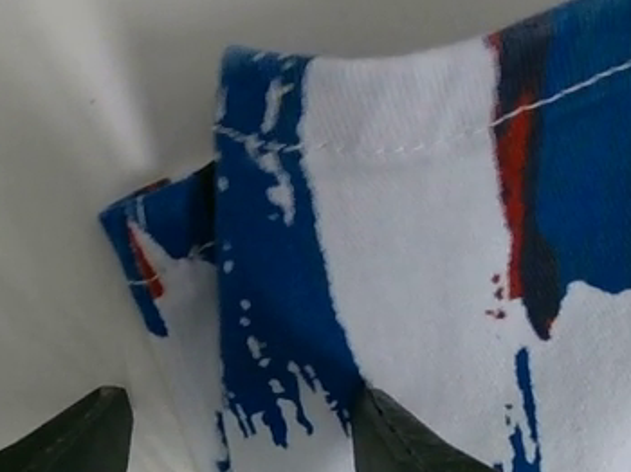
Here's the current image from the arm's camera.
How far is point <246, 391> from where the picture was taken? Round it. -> About 14 centimetres
